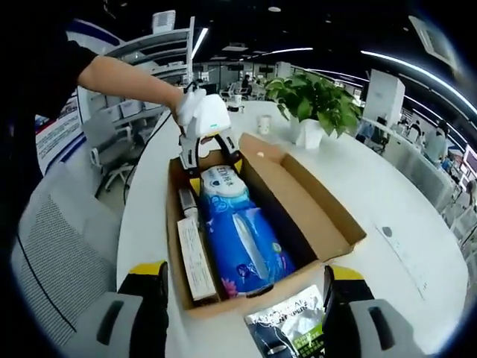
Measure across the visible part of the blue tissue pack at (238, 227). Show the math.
Physical span: about 9.2 cm
Edge pixels: (209, 243), (262, 214)
Span in the image = sqrt((262 - 209)^2 + (243 - 214)^2) = 60 px
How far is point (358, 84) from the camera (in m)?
3.674
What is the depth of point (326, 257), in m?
0.161
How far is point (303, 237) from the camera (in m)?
0.178
